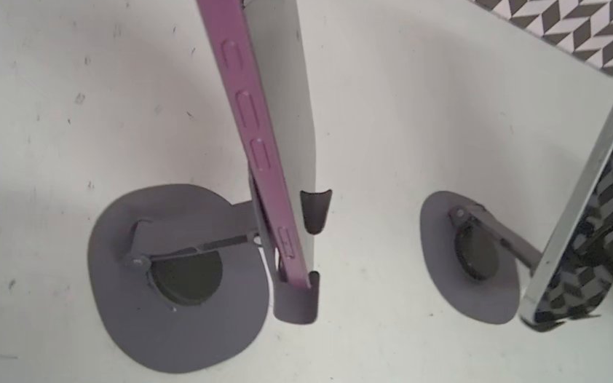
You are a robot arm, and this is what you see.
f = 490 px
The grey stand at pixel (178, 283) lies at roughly 214 mm from the camera.
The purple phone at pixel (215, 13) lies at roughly 82 mm from the camera.
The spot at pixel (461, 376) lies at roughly 294 mm from the camera.
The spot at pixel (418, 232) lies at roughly 326 mm from the camera.
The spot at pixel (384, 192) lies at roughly 325 mm from the camera.
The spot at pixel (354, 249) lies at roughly 289 mm from the camera.
